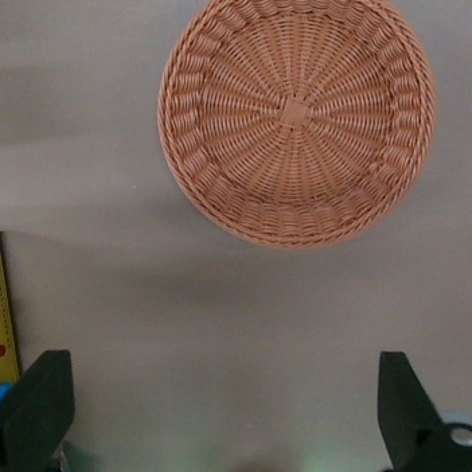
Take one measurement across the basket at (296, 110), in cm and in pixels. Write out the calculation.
True size ~ 28.9 cm
Edges: (159, 108), (433, 108)
Size in pixels = 433 - 159 = 274 px
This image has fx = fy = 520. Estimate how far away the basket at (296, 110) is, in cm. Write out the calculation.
Distance from the camera = focal length * true size / size in pixels = 520 * 28.9 / 274 = 54.8 cm
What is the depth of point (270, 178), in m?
0.610
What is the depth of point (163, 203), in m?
0.631
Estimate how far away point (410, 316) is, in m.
0.662
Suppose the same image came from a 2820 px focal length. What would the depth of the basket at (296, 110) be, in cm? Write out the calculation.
Distance from the camera = focal length * true size / size in pixels = 2820 * 28.9 / 274 = 297.4 cm
